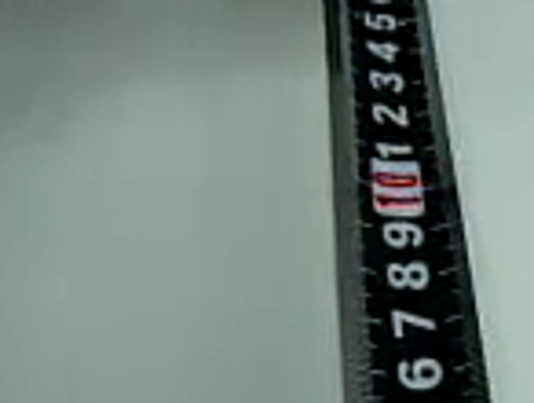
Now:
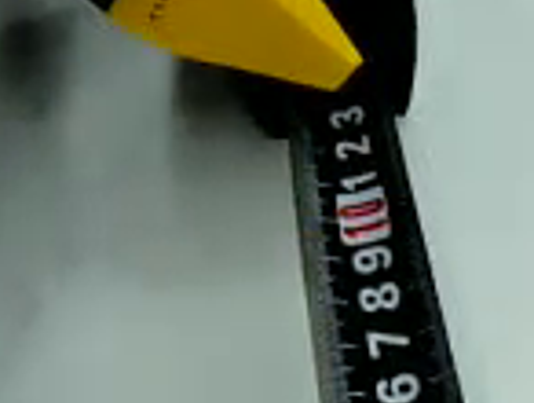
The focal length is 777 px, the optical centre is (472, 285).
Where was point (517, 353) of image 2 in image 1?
[523, 144]
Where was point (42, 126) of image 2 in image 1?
out of view
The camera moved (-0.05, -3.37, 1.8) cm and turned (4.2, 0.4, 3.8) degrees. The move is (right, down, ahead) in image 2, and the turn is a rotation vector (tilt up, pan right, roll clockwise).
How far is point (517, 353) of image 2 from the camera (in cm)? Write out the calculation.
In image 1: (523, 144)
Lens distortion: small
With the camera's turn undone = (523, 144) rotated by (-4.2, -0.4, -3.8) degrees = (510, 199)
Shift in y = 199 − 353 = -154 px
Pixels from centre = 199 − 285 = -86 px
Depth = (focal length × move down − pixels from centre × move ahead) / shift = (777 × (-3.37) − (-86) × 1.8) / (-154) = (-2618.49 − (-154.8)) / (-154) = -2463.69 / (-154) = 16.0 cm
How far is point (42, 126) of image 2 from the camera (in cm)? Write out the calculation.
In image 1: out of view, so can't triangulate
Depth by eye ≈ 20.0 cm
